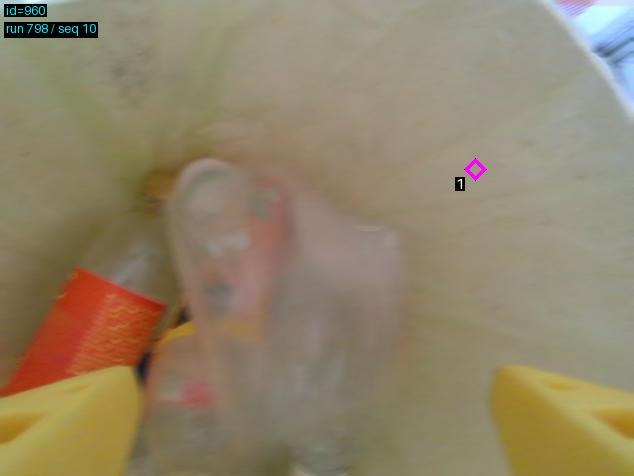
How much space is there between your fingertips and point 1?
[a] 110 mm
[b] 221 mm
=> [a]
